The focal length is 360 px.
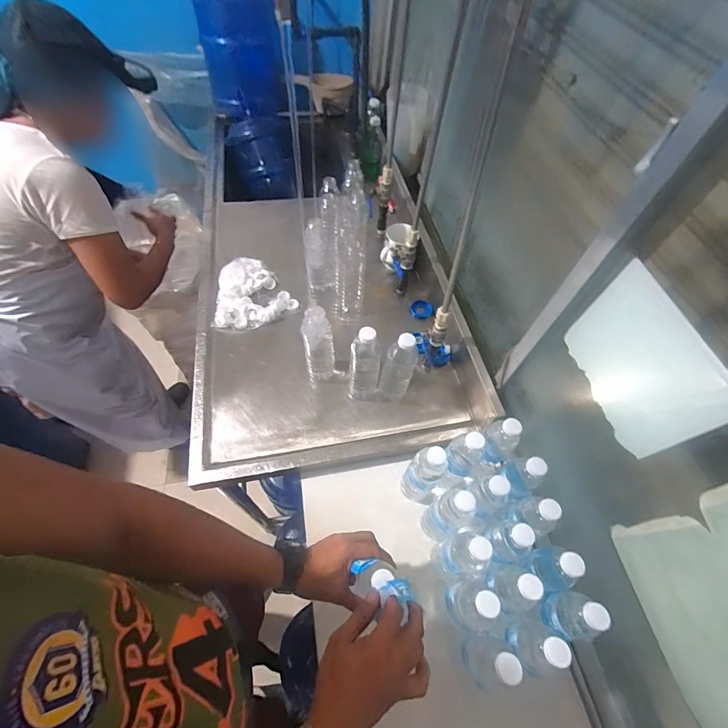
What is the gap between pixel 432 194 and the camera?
3.649 ft

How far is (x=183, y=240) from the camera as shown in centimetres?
137.9

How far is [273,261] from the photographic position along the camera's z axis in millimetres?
1005

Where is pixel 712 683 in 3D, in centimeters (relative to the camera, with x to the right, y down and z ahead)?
(38.3, 35.1, 39.9)

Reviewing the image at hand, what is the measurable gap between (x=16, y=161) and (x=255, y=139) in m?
0.735

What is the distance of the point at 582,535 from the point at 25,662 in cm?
65.7

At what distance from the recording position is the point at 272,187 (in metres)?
1.340

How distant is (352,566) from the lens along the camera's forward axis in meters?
0.536

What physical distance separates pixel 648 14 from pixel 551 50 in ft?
0.896

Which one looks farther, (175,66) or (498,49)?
(175,66)

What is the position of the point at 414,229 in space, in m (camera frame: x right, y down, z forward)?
(0.115, -0.309, 0.836)

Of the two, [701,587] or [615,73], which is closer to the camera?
[701,587]

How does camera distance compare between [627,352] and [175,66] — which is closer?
[627,352]

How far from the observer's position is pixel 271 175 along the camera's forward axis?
50.98 inches

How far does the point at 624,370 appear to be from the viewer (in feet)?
1.601

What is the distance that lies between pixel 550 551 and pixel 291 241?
3.027ft

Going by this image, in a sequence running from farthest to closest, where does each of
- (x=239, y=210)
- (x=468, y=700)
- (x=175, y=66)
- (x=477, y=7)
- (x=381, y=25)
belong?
(x=381, y=25) > (x=175, y=66) > (x=239, y=210) > (x=477, y=7) > (x=468, y=700)

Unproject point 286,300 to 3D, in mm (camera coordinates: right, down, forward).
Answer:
(-199, -162, 935)

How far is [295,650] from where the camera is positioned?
3.281ft

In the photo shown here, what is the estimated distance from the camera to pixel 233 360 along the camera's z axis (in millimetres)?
857

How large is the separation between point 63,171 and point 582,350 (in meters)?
0.962

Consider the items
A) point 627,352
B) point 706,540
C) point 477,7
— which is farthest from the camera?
point 477,7

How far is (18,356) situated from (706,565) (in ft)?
4.156
